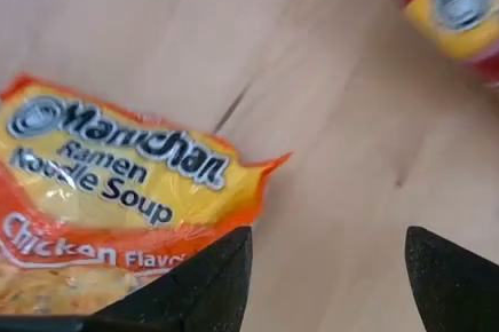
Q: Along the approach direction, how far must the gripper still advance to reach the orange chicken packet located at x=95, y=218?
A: Close to 0.022 meters.
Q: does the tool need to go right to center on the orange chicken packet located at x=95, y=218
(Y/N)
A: N
